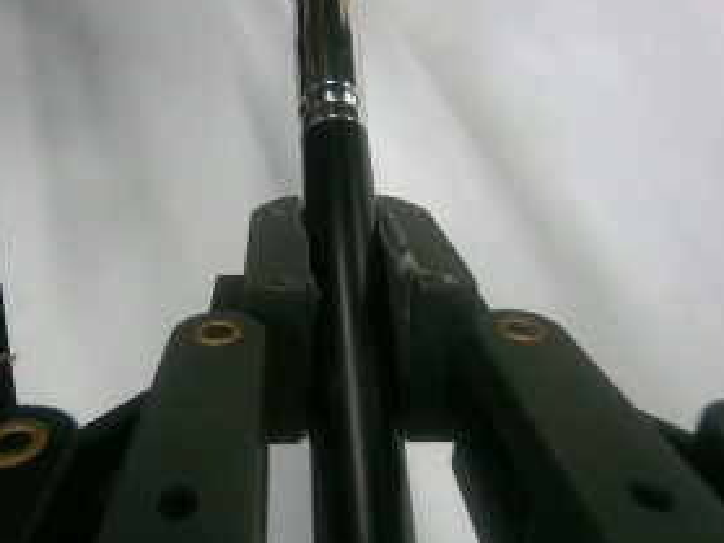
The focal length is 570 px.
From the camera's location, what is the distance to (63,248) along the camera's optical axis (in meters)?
0.206

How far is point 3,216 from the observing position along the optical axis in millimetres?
216

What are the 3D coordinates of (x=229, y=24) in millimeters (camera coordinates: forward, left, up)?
(240, 58, 108)

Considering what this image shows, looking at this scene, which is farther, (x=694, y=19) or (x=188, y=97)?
(x=188, y=97)

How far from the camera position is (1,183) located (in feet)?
0.735

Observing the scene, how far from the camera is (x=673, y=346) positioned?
0.533ft

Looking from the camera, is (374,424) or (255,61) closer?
(374,424)

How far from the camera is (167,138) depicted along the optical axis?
219 mm

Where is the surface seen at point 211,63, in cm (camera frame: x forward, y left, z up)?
(23.2, 6.4, 8.8)

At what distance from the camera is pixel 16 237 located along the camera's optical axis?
0.211 meters

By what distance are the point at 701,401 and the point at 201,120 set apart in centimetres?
18.9

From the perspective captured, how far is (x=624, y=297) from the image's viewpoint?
6.67 inches

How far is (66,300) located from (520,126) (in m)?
0.172

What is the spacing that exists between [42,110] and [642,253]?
0.243m

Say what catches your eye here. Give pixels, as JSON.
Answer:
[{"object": "black handle", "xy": [336, 211]}]

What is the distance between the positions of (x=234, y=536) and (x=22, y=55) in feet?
0.951

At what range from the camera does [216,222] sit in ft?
0.658

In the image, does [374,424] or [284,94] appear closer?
[374,424]
